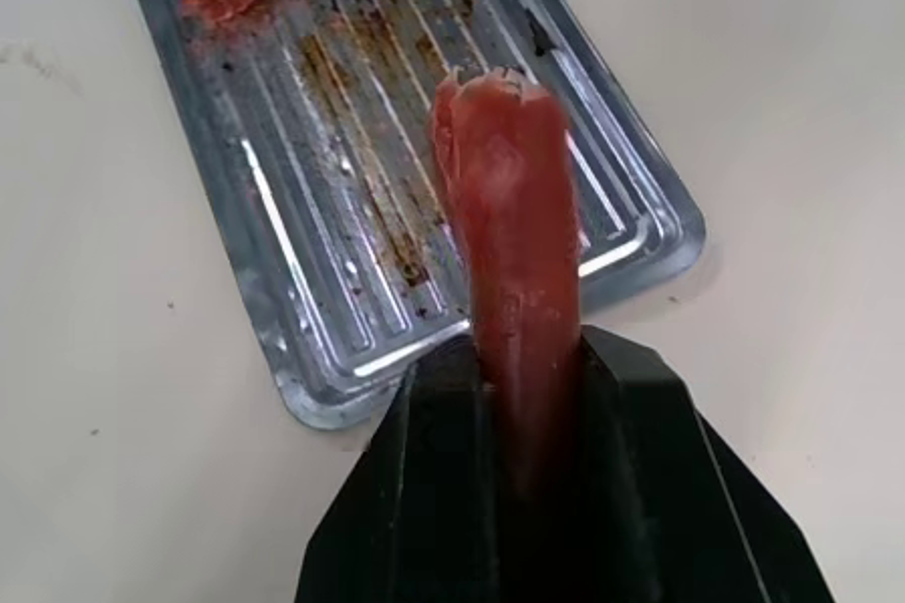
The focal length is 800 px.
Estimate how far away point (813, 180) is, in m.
0.272
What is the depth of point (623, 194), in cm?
26.6
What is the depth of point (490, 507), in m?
0.064
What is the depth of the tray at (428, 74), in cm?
28.2
